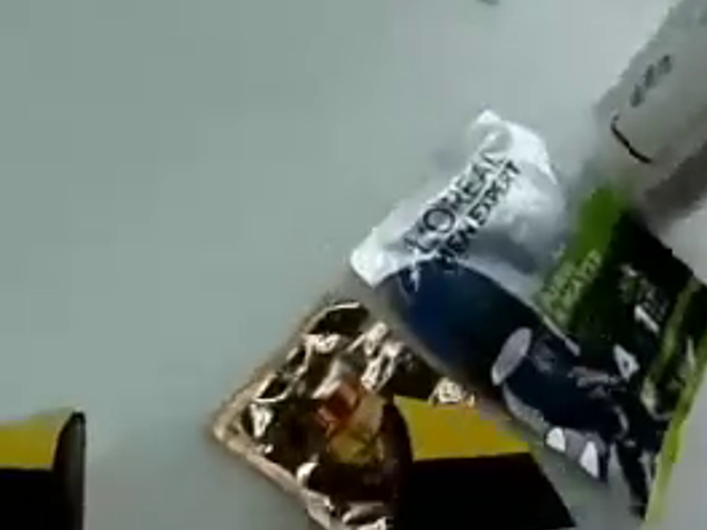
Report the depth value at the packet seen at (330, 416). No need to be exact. 7 inches.
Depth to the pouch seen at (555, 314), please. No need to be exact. It's roughly 8 inches from the lens.
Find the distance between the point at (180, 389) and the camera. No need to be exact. Depth: 6 inches.
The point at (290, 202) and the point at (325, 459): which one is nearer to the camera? Closer: the point at (325, 459)
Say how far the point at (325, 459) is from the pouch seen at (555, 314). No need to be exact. ~4 inches
